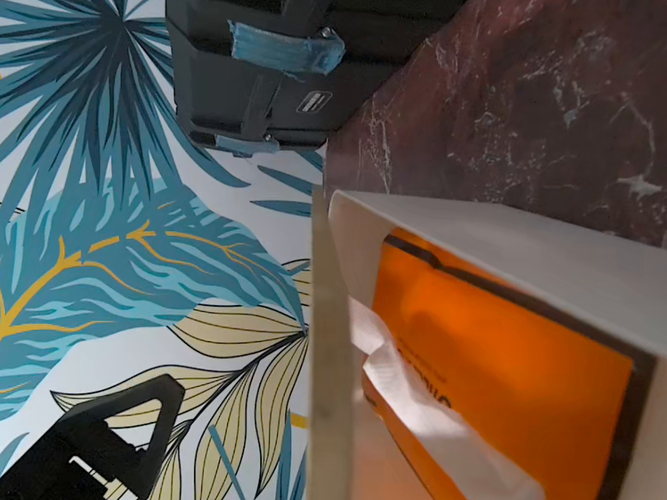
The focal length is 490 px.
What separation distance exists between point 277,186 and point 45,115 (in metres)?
0.300

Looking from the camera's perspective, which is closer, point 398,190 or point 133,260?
point 398,190

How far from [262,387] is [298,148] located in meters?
0.306

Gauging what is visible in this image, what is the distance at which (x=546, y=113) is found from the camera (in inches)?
9.58

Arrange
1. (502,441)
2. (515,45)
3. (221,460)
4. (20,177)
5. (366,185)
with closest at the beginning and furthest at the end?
(502,441) < (515,45) < (366,185) < (20,177) < (221,460)

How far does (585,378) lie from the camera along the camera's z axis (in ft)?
0.369

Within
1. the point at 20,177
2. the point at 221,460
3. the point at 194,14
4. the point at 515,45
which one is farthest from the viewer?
the point at 221,460

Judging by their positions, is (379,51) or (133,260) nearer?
(379,51)

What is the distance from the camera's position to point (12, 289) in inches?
23.61

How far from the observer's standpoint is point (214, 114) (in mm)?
503

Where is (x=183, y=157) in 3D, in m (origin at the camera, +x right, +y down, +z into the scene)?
(-0.201, -0.114, 0.668)

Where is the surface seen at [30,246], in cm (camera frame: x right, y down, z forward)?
(-37.5, -0.3, 60.8)

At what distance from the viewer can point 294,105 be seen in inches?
18.66

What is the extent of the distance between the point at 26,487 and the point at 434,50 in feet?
1.149

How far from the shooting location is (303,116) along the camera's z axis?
512 millimetres

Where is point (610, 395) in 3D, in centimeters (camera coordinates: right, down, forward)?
(6.0, 2.9, 10.6)

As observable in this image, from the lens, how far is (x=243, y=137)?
0.549m

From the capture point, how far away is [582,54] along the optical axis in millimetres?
223

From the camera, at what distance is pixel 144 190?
0.651 metres

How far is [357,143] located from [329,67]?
168mm

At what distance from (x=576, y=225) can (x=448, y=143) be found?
0.437 feet

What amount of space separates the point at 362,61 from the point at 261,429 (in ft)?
1.586
